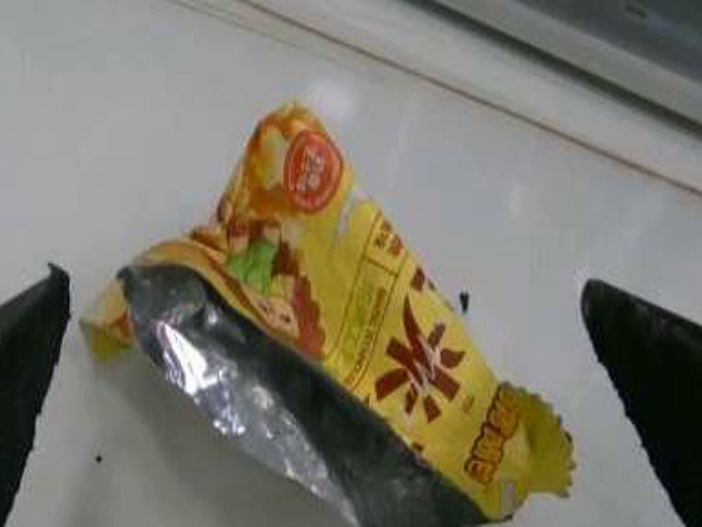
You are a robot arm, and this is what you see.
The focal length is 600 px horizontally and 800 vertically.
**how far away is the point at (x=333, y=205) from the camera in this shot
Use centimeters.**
Roughly 14.0 cm

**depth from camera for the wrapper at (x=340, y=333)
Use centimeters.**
Roughly 13.4 cm

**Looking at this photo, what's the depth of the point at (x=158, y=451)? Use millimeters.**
Roughly 132 mm

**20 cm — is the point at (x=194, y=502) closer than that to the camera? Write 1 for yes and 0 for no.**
1

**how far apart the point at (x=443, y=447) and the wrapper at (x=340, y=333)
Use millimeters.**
Roughly 28 mm

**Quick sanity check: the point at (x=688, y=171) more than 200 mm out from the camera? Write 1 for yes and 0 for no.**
1

